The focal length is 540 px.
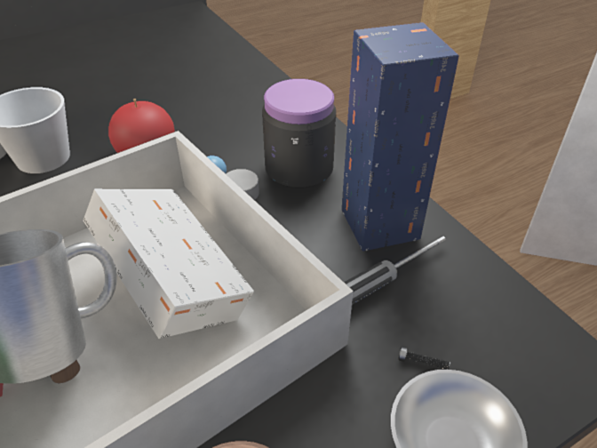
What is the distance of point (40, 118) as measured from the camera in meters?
0.713

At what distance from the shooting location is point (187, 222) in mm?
539

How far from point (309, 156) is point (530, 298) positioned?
28.2 centimetres

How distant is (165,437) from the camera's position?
39.3cm

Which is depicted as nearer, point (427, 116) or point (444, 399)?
point (444, 399)

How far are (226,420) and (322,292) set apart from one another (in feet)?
0.432

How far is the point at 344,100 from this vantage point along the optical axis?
7.373 feet

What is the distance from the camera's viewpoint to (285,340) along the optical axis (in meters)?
0.423

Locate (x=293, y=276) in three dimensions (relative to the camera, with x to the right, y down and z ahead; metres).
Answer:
(-0.004, 0.049, 0.514)

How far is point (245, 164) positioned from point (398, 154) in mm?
254

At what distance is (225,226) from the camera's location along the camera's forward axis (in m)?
0.608

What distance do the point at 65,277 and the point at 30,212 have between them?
0.573ft

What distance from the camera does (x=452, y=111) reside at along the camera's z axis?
2187 millimetres

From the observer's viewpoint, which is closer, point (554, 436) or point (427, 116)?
point (554, 436)

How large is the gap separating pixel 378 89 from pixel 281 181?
9.05 inches

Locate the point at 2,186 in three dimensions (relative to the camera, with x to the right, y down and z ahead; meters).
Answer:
(-0.360, -0.046, 0.670)

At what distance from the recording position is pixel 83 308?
1.506ft

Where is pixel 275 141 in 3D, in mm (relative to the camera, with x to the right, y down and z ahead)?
(-26, -94, 625)

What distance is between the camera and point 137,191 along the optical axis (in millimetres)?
541

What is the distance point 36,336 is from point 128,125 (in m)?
0.318
